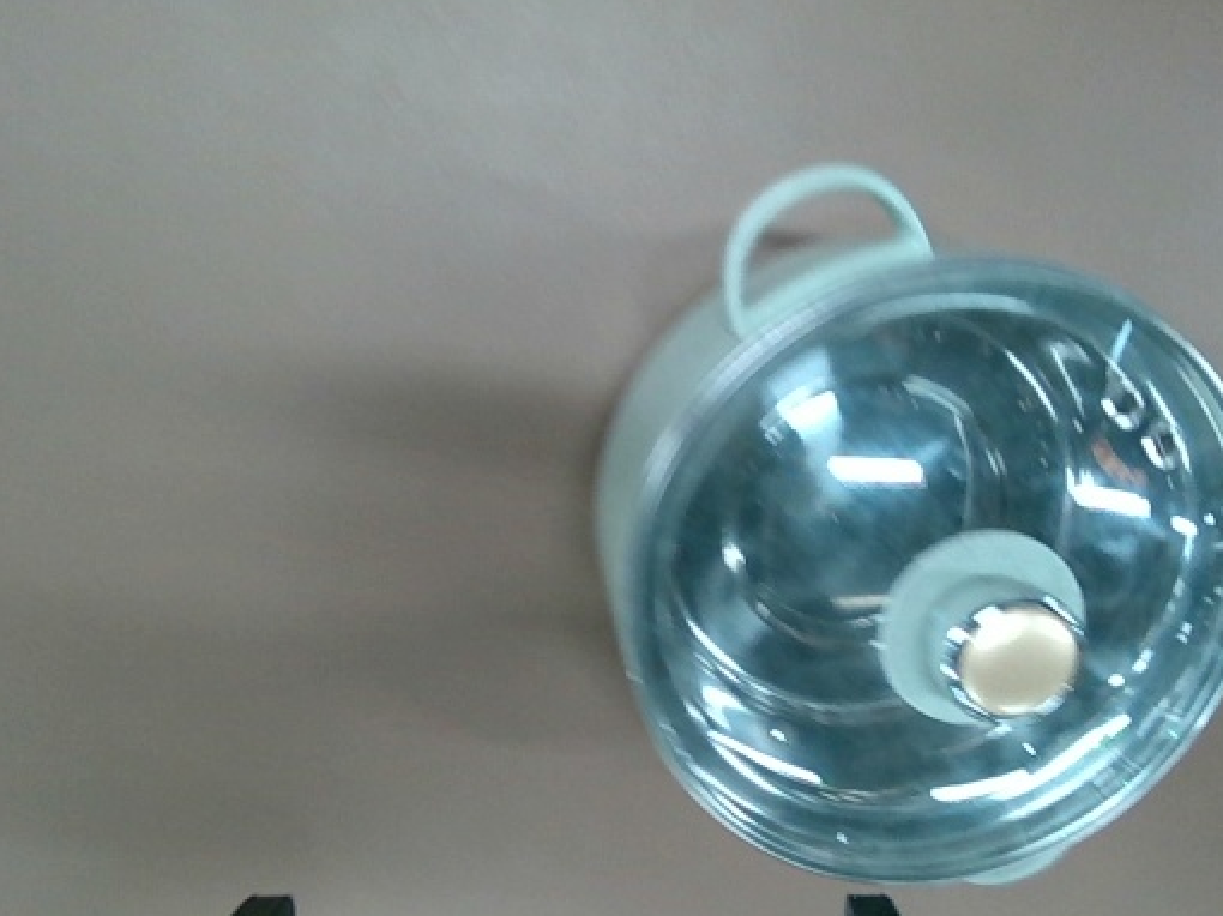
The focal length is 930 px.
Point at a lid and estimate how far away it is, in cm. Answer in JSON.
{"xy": [946, 564], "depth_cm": 30.7}
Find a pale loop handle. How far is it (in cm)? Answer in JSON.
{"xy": [818, 181], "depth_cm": 30.3}
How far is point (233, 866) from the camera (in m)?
0.512
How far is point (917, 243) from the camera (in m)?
0.319
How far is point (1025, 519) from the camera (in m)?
0.426
